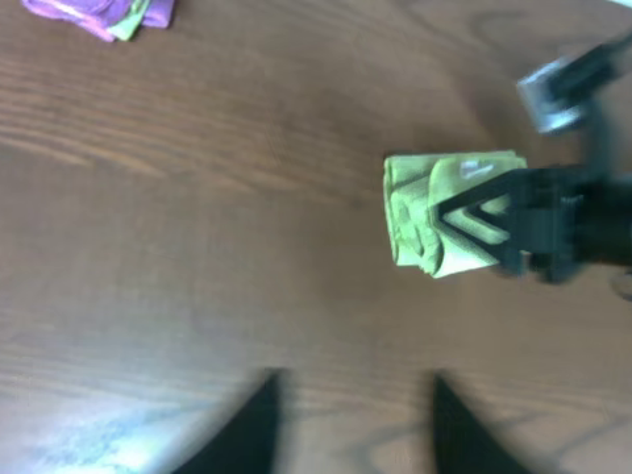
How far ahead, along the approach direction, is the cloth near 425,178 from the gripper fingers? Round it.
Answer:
Approximately 30 cm.
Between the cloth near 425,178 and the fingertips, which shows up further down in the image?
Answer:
The fingertips.
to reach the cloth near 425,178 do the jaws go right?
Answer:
Yes.
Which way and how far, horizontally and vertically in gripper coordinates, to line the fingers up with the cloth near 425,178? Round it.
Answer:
Right: 7 cm, down: 5 cm.
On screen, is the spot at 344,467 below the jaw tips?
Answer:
Yes.
